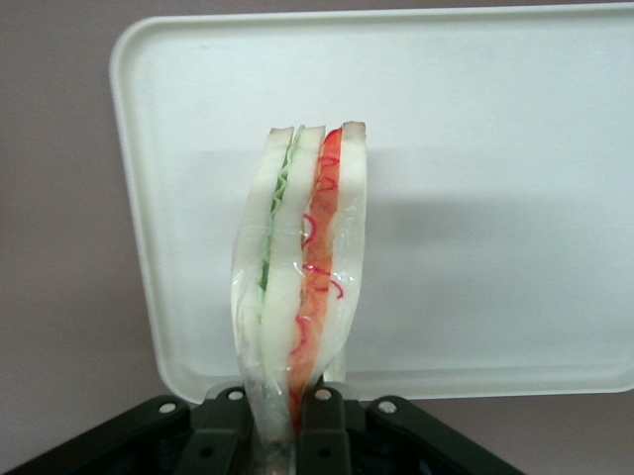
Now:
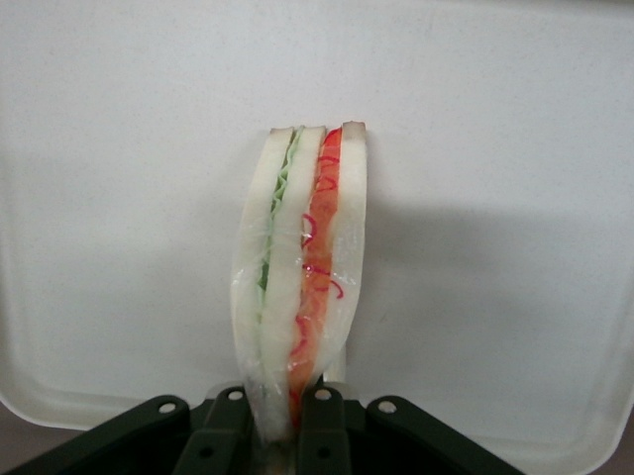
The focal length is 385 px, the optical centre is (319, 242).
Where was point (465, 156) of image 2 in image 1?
[526, 145]
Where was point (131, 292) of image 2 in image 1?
hidden
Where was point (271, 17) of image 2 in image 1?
[370, 57]
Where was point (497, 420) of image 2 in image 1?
[568, 351]
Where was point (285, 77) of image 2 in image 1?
[384, 101]
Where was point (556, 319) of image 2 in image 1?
[608, 262]
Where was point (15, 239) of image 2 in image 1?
[171, 256]
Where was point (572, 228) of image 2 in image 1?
[614, 189]
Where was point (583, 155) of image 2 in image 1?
[618, 132]
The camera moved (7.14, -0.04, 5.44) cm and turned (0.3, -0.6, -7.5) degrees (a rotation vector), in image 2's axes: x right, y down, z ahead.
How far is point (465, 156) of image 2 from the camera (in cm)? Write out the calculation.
In image 1: (526, 145)
Lens distortion: small
Corrected for the turn = (526, 145) rotated by (-0.3, 0.6, 7.5) degrees = (542, 175)
Disparity in x = 542 - 465 = 77 px
Pixels from centre = 542 - 319 = 223 px
Depth = (focal length · move right - pixels from centre · move ahead) / disparity = (385 · 7.14 - 223 · 5.44) / 77 = (2748.9 - 1213.12) / 77 = 1535.78 / 77 = 19.9 cm
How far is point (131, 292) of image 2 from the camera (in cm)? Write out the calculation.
In image 1: hidden, so can't triangulate
Estimated depth ≈ 22.4 cm
